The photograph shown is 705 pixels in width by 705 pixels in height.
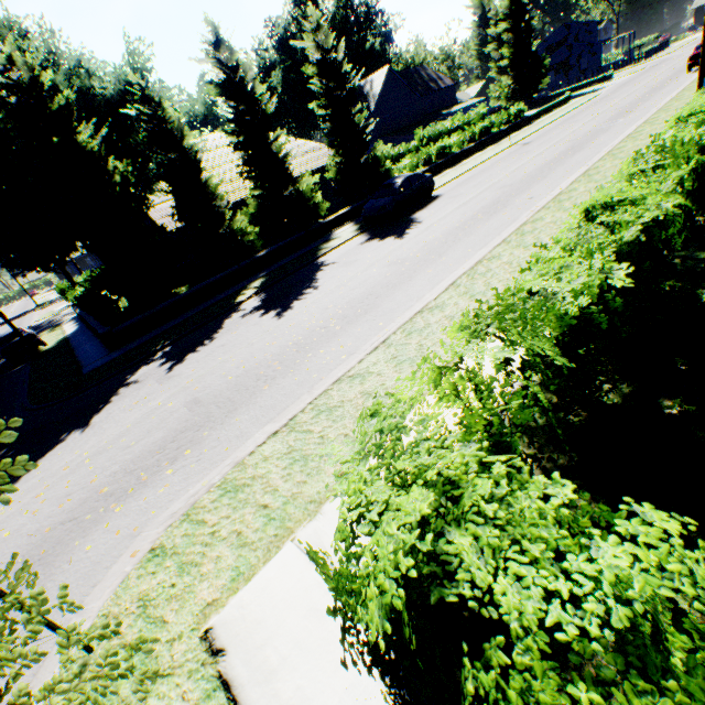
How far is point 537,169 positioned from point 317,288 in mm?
12698

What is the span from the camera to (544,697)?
128cm

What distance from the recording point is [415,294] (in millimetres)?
9305

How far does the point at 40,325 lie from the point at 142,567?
37876 millimetres

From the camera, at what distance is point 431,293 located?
356 inches

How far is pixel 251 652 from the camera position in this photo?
3316 mm

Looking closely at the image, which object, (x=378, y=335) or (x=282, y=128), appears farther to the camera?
(x=282, y=128)

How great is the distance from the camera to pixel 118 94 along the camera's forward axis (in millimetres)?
18562

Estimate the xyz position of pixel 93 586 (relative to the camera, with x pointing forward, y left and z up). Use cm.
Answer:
(472, 348, -314)

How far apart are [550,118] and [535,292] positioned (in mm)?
38238

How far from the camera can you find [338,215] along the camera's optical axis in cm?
2123

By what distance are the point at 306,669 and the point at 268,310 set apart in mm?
10718

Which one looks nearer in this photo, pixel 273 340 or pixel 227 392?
pixel 227 392

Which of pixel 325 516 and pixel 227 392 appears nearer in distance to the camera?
pixel 325 516

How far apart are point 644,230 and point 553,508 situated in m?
4.33

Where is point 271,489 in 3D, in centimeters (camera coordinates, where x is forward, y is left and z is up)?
(499, 115, -194)

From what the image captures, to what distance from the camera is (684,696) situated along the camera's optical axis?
1250mm

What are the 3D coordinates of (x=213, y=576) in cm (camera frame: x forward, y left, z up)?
(414, 164, -263)

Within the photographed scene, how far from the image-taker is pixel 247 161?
753 inches

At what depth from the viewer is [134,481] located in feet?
21.1

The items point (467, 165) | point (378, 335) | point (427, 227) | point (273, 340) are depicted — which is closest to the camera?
point (378, 335)

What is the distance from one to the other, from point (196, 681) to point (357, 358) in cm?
520

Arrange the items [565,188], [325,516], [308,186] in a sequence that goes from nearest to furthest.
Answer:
[325,516]
[565,188]
[308,186]
